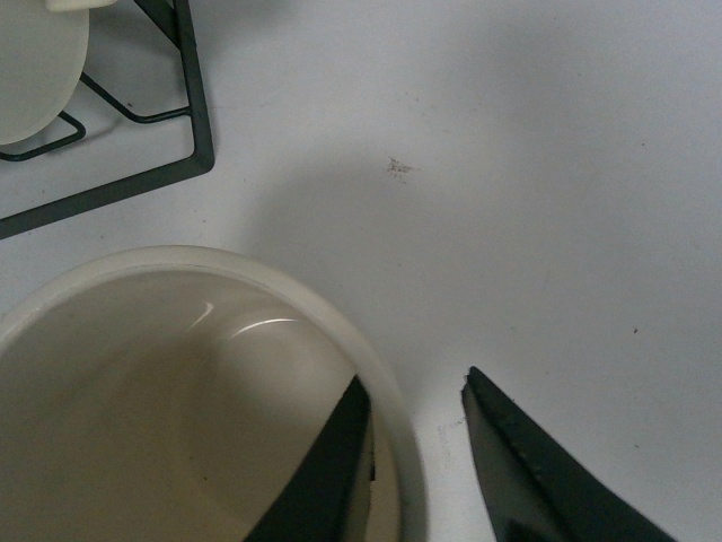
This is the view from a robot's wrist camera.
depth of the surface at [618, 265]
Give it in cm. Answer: 15.5 centimetres
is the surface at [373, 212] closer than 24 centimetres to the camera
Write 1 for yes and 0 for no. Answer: 1
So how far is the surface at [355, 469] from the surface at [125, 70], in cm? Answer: 21.5 centimetres
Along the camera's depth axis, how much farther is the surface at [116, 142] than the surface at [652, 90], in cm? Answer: 3.4 centimetres
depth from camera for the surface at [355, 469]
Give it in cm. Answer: 7.0 centimetres
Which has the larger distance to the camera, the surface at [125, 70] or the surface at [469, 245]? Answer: the surface at [125, 70]
